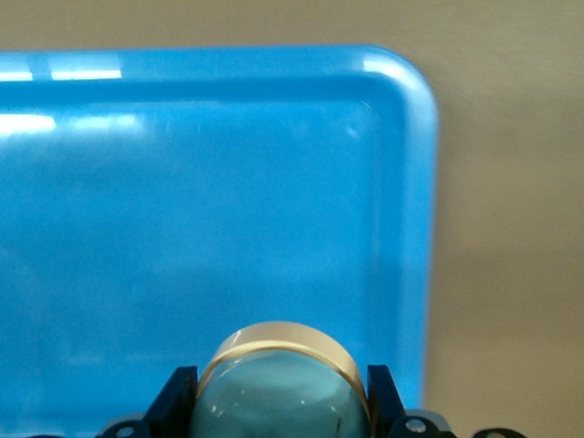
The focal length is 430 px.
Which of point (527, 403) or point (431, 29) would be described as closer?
point (431, 29)

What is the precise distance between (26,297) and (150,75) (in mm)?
161

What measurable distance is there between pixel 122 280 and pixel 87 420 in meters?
0.107

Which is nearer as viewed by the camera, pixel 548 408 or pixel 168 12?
pixel 168 12

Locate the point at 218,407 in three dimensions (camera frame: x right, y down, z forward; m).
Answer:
(-0.022, 0.056, 0.126)

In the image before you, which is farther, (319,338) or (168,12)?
(168,12)

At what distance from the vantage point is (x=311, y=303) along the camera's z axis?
0.843 feet

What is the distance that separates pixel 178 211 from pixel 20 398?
170mm

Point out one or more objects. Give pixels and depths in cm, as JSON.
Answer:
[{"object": "blue bell", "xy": [278, 385], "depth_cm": 12.5}]

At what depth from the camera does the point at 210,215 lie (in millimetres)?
246

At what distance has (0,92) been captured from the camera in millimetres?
218

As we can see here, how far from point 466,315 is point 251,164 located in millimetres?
161

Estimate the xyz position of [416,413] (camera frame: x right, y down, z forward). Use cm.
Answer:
(3.7, 5.8, 12.3)

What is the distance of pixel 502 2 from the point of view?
0.216 m

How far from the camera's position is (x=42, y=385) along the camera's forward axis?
0.278m

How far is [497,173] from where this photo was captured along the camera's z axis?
23.8 centimetres

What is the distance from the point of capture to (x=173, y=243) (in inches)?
9.88

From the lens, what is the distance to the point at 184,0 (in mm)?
223
